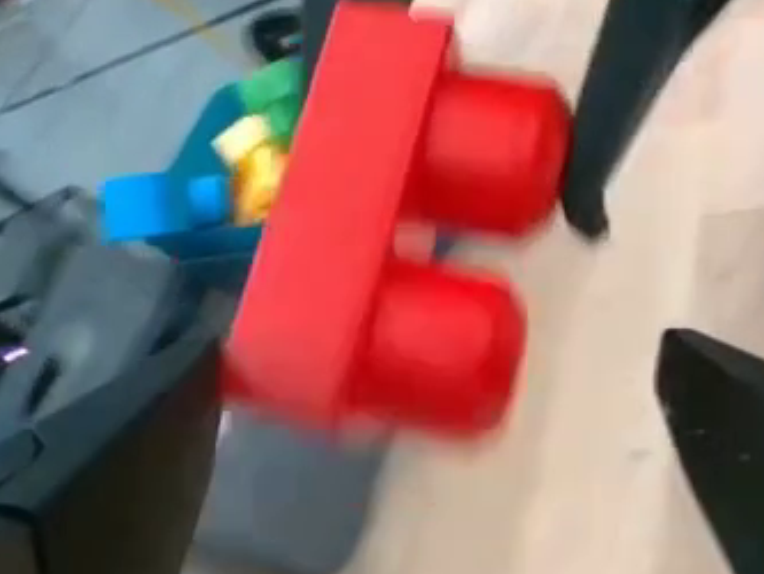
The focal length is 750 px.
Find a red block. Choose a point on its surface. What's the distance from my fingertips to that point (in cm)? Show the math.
Where the fingertips would meet: at (437, 355), depth: about 11.0 cm
Red block: at (379, 334), depth: about 10.7 cm
Ahead = object depth - fingertip depth = 10.7 - 11.0 = -0.3 cm
Right of the fingertips: about -0.9 cm
Down from the fingertips: about -0.4 cm
Straight-line distance = sqrt(ahead^2 + right^2 + down^2) = sqrt((-0.3)^2 + (-0.9)^2 + (-0.4)^2) = 1.0 cm
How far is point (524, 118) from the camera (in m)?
0.113
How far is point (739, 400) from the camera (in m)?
0.086
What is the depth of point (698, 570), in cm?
21.8
